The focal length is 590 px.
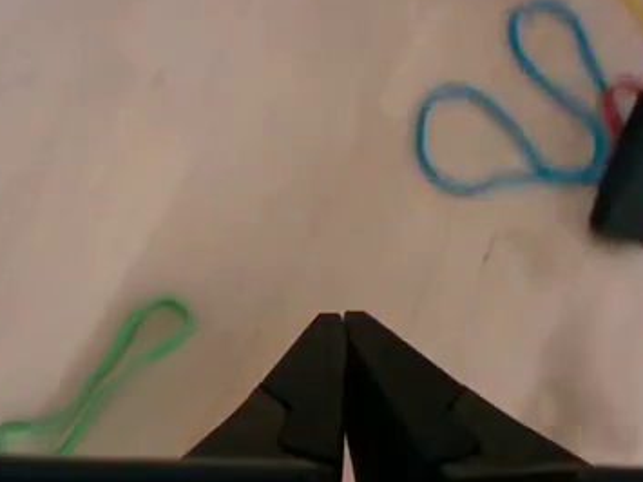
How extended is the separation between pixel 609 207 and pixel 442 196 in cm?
6.0

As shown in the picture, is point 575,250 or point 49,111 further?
point 575,250

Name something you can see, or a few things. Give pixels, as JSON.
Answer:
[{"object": "blue band", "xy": [529, 145]}, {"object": "green band", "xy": [91, 394]}]

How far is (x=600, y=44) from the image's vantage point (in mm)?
242

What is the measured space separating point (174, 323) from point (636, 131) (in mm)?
178

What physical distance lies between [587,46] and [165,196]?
0.576 ft

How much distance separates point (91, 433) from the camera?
0.588ft

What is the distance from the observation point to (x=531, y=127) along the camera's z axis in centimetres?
23.0

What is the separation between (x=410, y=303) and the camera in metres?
0.209

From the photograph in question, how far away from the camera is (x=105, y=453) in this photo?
7.07 inches

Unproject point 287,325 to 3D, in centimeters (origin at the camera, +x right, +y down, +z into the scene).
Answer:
(-1.2, 2.8, 19.9)

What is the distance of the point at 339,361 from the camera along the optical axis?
3.29 inches

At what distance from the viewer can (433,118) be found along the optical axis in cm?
22.2

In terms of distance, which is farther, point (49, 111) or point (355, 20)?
point (355, 20)

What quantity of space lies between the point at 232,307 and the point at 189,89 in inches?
3.05

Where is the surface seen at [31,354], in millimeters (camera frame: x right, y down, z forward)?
(-92, 36, 179)

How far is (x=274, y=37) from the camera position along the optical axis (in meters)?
0.212

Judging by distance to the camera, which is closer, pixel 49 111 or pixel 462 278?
pixel 49 111
